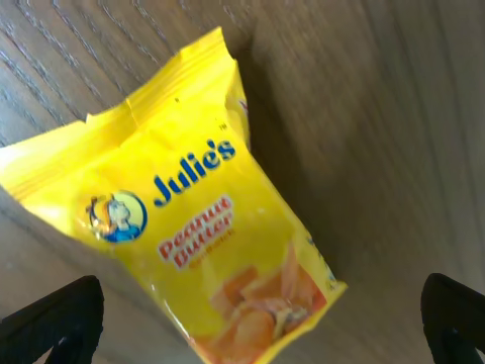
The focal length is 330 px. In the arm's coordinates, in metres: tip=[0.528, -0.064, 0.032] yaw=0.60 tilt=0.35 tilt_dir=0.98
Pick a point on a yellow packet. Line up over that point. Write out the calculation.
Yellow packet: pixel (190, 233)
Where the gripper would land: (246, 281)
Gap right in the picture ≈ -0.017 m
Gap up in the picture ≈ 0.021 m
Picture right, in the arm's axes = (cos(yaw), sin(yaw)) = (cos(0.60), sin(0.60)) = (0.825, 0.565)
Picture up, in the arm's axes = (-sin(yaw), cos(yaw)) = (-0.565, 0.825)
Move = gap right * picture right + gap up * picture up = -0.017 * (0.825, 0.565) + 0.021 * (-0.565, 0.825) = (-0.026, 0.008) m
Target = tip + move = (0.528, -0.064) + (-0.026, 0.008) = (0.502, -0.056) m
Length of the move = sqrt((-0.026)^2 + 0.008^2) = 0.027 m
Lined up before the move (within 0.02 m)? 0.027 >= 0.02, so no
